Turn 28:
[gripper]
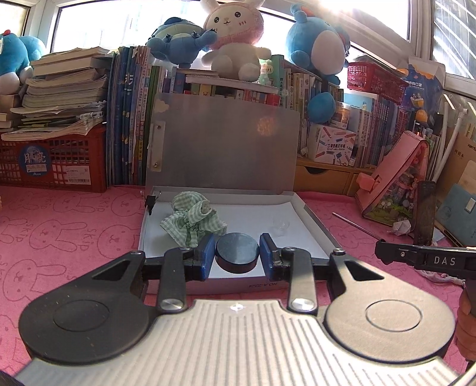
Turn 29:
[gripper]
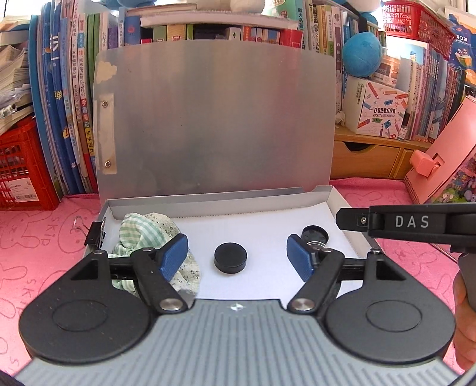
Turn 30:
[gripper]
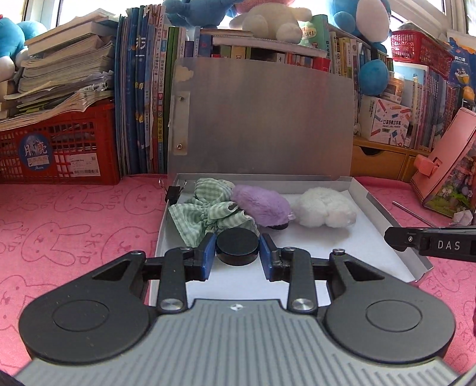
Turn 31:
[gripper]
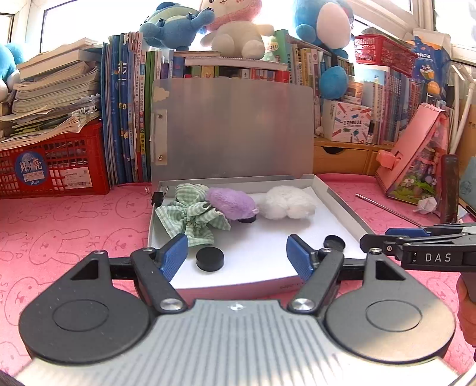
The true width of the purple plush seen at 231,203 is 41 millimetres.
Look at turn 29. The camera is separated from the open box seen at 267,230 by 260 millimetres.
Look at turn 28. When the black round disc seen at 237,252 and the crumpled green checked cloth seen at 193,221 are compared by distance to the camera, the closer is the black round disc.
